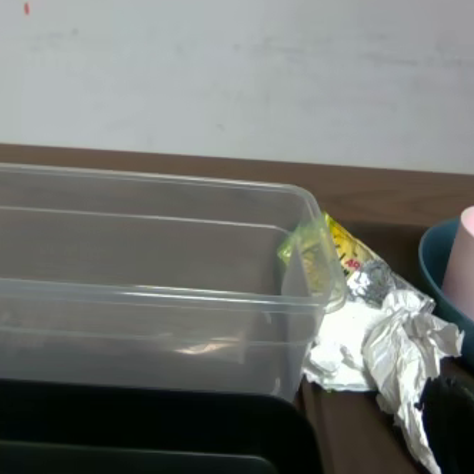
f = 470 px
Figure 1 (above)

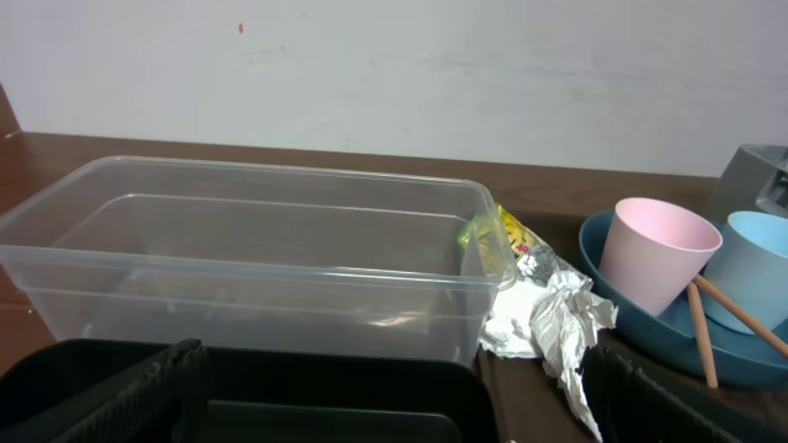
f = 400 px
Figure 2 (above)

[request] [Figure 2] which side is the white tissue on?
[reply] Right
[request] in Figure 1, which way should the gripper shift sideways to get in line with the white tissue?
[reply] Right
